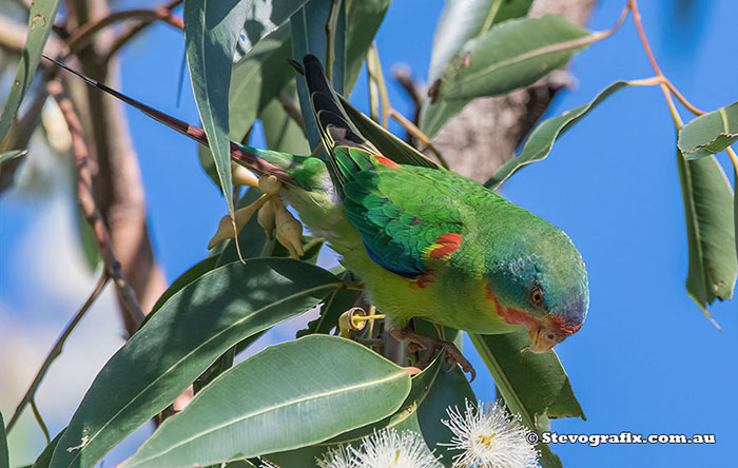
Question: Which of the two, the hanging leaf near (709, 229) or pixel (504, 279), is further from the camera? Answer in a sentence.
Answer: The hanging leaf near (709, 229) is the more distant one.

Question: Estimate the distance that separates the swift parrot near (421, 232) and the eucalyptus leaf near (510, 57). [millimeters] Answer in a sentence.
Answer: The distance is about 113 millimeters.

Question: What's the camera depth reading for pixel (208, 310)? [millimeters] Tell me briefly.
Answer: Roughly 395 millimeters from the viewpoint.

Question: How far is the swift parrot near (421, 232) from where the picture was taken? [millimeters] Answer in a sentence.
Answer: I'd say 424 millimeters.

